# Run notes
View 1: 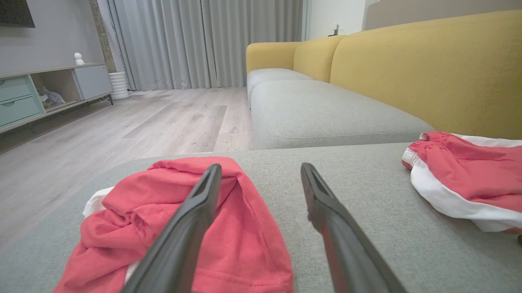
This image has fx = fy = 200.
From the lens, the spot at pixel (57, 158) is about 1.203m away.
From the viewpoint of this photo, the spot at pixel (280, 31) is 3.166m away.
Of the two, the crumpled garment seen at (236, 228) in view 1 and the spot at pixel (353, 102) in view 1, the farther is the spot at pixel (353, 102) in view 1.
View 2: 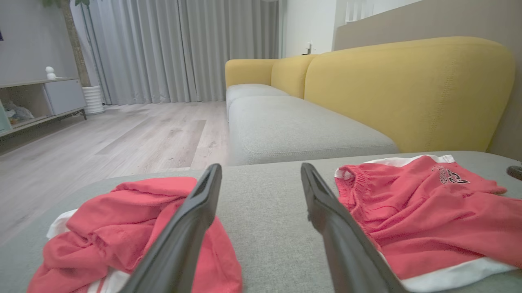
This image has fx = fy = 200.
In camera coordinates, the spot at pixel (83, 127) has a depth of 2.027m.
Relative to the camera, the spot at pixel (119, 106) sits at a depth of 3.079m.
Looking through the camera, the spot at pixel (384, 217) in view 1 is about 0.220m away.
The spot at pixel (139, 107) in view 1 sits 2.312m from the camera.
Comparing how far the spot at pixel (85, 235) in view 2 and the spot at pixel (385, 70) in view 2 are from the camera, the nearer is the spot at pixel (85, 235) in view 2.
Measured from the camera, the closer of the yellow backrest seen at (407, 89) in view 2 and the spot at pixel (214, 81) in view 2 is the yellow backrest seen at (407, 89) in view 2.
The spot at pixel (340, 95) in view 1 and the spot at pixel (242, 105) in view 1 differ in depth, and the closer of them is the spot at pixel (340, 95) in view 1.
